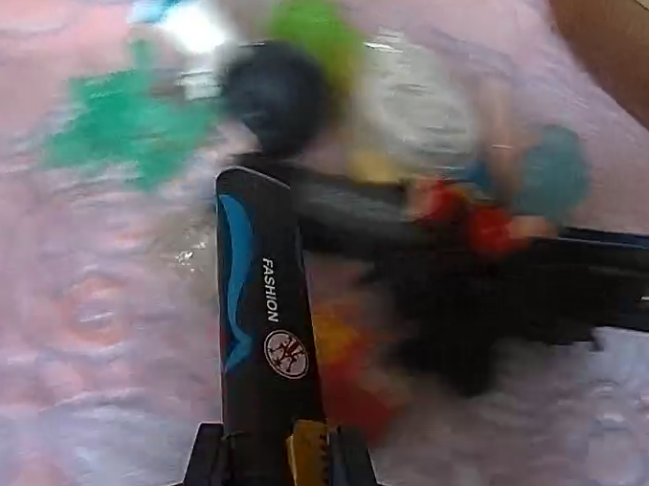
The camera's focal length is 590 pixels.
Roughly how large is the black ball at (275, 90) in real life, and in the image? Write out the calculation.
Actual span ≈ 3.5 cm
Edges: (243, 53), (316, 137)
Apparent span = sqrt((316 - 243)^2 + (137 - 53)^2) = 111 px
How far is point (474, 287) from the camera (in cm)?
14.1
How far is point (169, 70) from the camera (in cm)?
16.9
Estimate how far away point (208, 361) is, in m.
0.141
